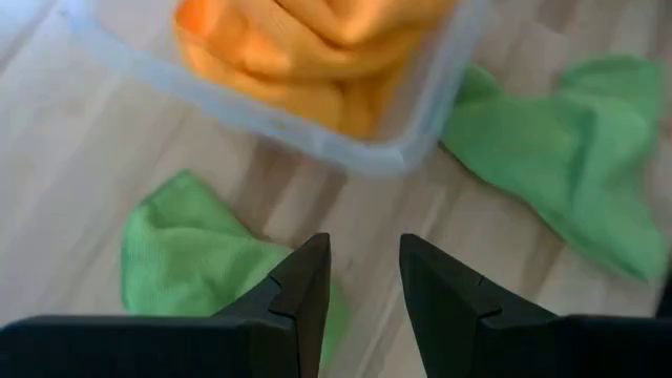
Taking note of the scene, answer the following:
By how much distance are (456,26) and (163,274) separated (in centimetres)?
24.7

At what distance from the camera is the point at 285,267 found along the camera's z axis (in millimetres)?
78

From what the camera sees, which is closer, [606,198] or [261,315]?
[261,315]

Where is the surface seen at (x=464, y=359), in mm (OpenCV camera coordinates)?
(24, 32, 64)

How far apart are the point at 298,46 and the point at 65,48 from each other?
0.833ft

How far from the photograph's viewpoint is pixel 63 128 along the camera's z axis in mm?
293

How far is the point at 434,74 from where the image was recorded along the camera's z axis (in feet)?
0.565

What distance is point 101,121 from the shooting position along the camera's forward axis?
0.974 feet

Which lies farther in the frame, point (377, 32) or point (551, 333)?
point (377, 32)

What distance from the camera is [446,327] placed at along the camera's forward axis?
0.234ft

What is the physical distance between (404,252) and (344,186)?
214mm

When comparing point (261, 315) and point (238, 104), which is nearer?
point (261, 315)

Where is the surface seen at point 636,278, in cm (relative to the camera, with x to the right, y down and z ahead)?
(26.2, 7.6, 29.5)

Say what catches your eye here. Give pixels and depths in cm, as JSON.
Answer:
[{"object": "smaller green towel", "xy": [194, 257], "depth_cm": 25.4}]

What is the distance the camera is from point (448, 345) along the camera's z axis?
0.071 metres

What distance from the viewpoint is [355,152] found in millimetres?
162

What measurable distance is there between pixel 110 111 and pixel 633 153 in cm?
44.1

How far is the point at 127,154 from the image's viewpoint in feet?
0.969
